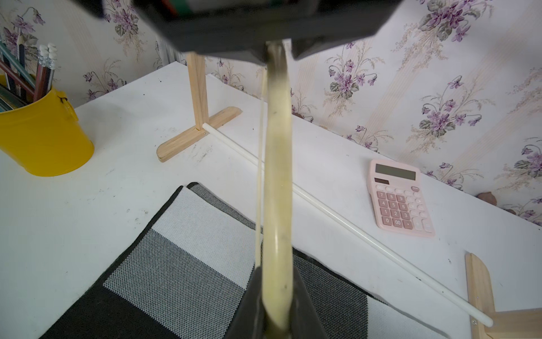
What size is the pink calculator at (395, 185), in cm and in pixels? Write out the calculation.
Real span ~ 14.8 cm
Opposite edges: (389, 160), (407, 233)
Apparent span = sqrt((407 - 389)**2 + (233 - 160)**2) = 75 px
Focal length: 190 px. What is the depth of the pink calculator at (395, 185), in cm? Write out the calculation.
Distance = focal length * real span / apparent span = 190 * 14.8 / 75 = 37.5 cm
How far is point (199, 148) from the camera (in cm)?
40.8
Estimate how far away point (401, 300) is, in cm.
29.6
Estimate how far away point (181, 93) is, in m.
0.512
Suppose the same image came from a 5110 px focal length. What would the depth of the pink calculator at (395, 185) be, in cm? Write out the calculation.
Distance = focal length * real span / apparent span = 5110 * 14.8 / 75 = 1008.4 cm
